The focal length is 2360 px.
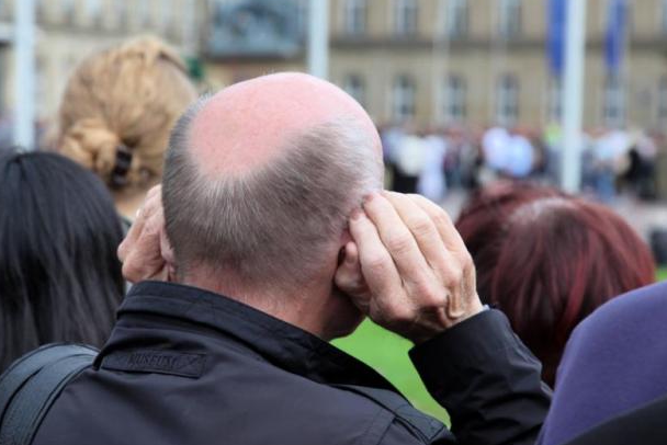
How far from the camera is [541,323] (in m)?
4.28

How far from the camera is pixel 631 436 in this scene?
2.18 m

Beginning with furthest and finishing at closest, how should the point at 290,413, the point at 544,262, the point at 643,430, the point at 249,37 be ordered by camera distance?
the point at 249,37
the point at 544,262
the point at 290,413
the point at 643,430

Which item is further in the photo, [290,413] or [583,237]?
[583,237]

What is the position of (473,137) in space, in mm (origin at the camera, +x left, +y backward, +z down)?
(-3941, -66441, -2396)

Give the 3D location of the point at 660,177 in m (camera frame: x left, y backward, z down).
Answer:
(-7.25, -52.27, -1.01)

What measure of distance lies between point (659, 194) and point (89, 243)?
158 ft

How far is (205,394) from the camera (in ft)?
9.28

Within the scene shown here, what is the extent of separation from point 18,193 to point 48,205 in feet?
0.20

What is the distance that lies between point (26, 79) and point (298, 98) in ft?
46.0

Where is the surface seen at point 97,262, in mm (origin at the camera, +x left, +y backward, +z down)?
(432, -4305, 73)

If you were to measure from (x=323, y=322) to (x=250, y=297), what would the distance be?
0.39ft

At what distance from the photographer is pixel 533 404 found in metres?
3.14

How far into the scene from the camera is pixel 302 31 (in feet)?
250

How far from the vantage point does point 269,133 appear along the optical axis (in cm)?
298

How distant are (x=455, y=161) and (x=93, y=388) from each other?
58431 mm

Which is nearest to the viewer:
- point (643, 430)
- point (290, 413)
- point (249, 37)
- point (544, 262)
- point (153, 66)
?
point (643, 430)

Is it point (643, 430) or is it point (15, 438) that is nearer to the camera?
point (643, 430)

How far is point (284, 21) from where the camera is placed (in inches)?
1936

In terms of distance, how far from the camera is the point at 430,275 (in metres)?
3.05

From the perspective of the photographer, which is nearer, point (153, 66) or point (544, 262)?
point (544, 262)

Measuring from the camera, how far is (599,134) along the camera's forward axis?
54659mm

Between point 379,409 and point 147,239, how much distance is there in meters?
0.75
